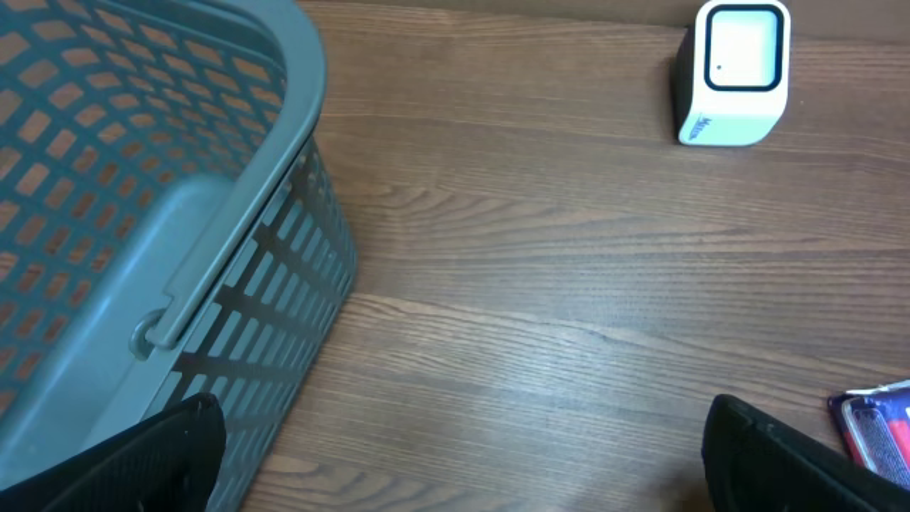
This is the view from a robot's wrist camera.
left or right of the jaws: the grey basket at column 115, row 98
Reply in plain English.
Relative to the end effector, the grey basket at column 115, row 98 falls on the left.
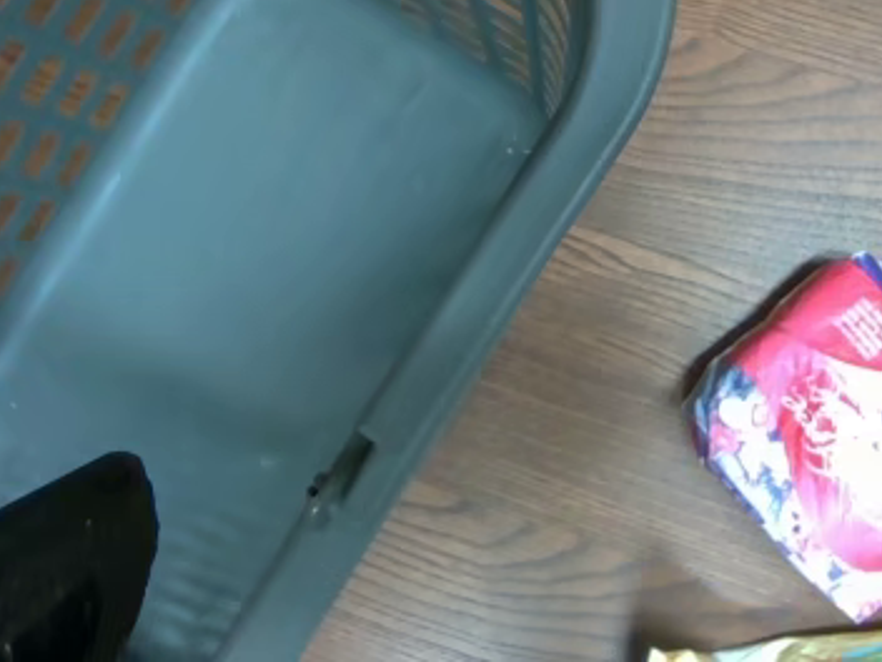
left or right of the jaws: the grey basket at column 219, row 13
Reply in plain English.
Relative to the end effector, the grey basket at column 219, row 13 falls on the left.
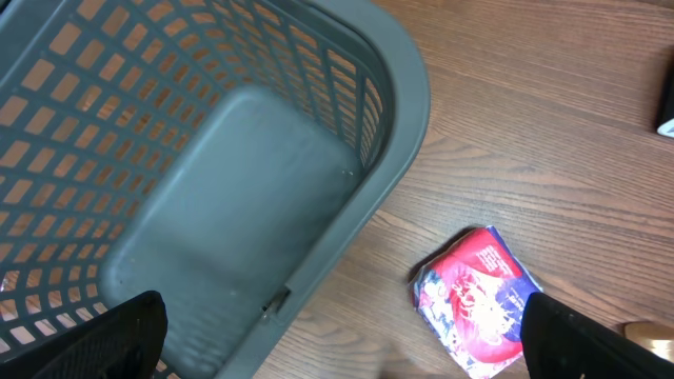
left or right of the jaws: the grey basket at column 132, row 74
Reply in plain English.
Relative to the end effector, the grey basket at column 132, row 74 falls on the left.
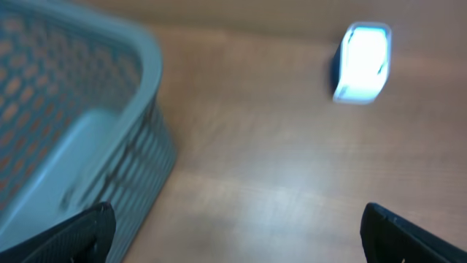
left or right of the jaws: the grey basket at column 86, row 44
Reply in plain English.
Relative to the end effector, the grey basket at column 86, row 44 falls on the left.
